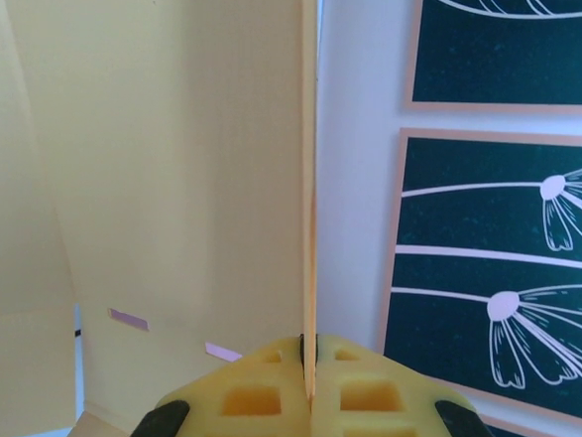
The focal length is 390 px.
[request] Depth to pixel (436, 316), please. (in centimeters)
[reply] Roughly 49.8 cm.
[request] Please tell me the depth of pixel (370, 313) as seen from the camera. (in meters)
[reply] Maybe 0.534 m.
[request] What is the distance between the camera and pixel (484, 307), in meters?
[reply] Depth: 0.472 m.
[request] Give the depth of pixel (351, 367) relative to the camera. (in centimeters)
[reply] Depth: 7.3 cm.
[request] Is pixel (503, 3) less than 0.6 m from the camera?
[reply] yes
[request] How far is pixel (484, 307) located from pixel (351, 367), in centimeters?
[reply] The distance is about 46.6 cm.
